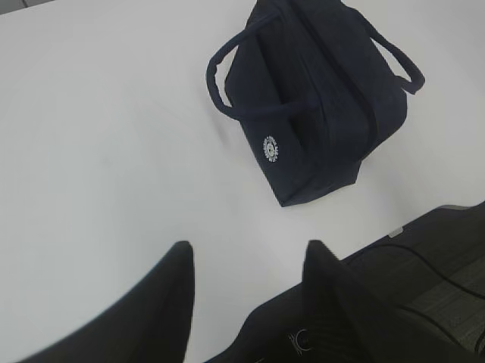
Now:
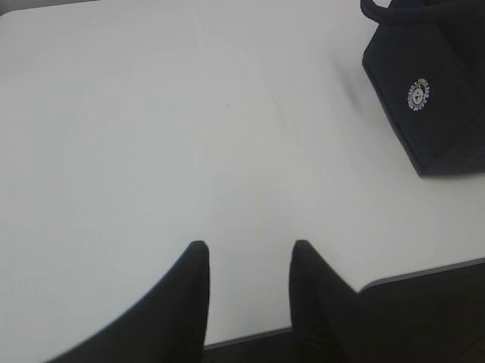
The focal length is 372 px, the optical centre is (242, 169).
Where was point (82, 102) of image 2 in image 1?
out of view
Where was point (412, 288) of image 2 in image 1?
[291, 306]
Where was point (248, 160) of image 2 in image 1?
[146, 223]
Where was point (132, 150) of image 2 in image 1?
[28, 239]
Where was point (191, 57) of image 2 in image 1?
[59, 112]
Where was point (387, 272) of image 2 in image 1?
[273, 298]
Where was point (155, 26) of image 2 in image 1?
[7, 75]
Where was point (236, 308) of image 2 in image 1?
out of view
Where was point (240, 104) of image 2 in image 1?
[125, 162]
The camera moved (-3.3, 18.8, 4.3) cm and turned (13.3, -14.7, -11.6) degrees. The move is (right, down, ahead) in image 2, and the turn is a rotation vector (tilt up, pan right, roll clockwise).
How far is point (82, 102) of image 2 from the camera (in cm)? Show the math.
Same point in image 1: out of view, so can't triangulate
Estimated depth ≈ 52.7 cm
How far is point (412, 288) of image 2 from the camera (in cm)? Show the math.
Same point in image 1: (291, 306)
Lens distortion: small
With the camera's turn undone = (291, 306) rotated by (-13.3, 14.7, 11.6) degrees = (362, 449)
Shift in y = 449 - 288 = 161 px
Pixels from centre = 449 - 169 = 280 px
Depth = (focal length * move down - pixels from centre * move ahead) / shift = (372 * 18.8 - 280 * 4.3) / 161 = (6993.6 - 1204) / 161 = 5789.6 / 161 = 36.0 cm
